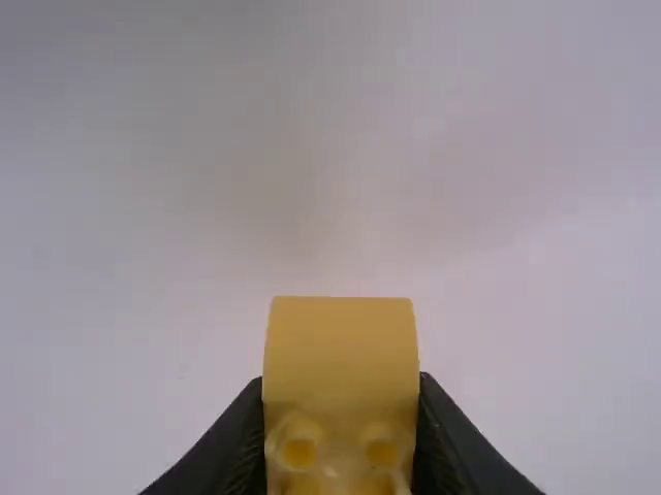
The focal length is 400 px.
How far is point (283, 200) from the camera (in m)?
0.14
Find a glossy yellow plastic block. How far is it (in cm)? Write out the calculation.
Location: (341, 386)
Edge pixels: (262, 396), (417, 396)
Span in the image = 417 − 262 = 155 px
Physical span ≈ 3.1 cm
Depth = focal length × physical span / span in the image = 400 × 3.1 / 155 = 8.0 cm
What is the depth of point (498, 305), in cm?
19.4
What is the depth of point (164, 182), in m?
0.13
